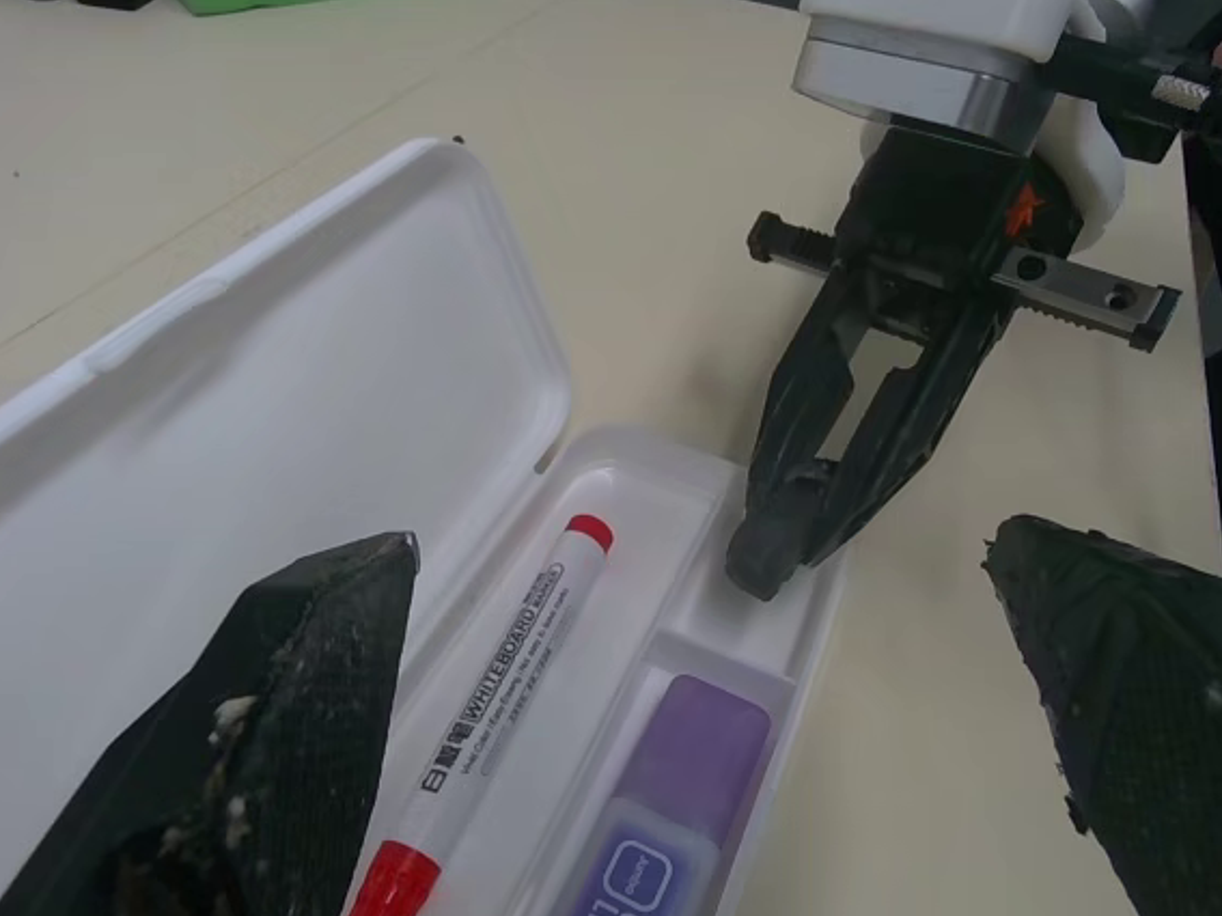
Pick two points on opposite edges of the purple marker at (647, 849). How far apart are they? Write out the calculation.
Actual size ≈ 2.6 cm
Endpoints: (596, 829), (712, 876)
Size in pixels = √((712 − 596)² + (876 − 829)²) = 125 px
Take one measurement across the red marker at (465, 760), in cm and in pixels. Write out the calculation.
Actual size ≈ 1.3 cm
Endpoints: (439, 746), (490, 774)
Size in pixels = √((490 − 439)² + (774 − 746)²) = 58 px
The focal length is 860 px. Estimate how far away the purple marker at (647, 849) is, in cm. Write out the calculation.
Depth = focal length × actual size / size in pixels = 860 × 2.6 / 125 = 17.9 cm
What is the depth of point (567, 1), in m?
0.58
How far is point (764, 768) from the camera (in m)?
0.20
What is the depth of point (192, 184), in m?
0.37
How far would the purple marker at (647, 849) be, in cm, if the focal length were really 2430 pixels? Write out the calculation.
Depth = focal length × actual size / size in pixels = 2430 × 2.6 / 125 = 50.5 cm
